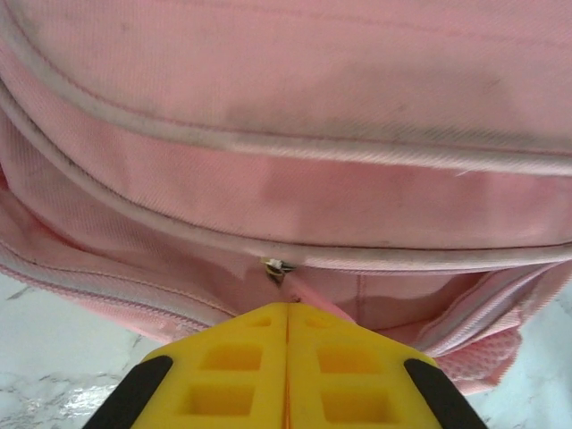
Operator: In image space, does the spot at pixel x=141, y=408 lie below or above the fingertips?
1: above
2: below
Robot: 2: below
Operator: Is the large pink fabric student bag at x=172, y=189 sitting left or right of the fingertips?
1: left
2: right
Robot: 1: left
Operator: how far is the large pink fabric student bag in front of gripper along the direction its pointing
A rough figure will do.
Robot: 1 centimetre
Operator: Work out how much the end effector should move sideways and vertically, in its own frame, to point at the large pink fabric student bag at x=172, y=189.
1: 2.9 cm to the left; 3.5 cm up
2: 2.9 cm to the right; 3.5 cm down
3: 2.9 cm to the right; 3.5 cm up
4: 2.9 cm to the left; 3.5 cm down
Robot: 1: 2.9 cm to the left; 3.5 cm up
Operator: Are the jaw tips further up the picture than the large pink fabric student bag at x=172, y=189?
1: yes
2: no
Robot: 2: no
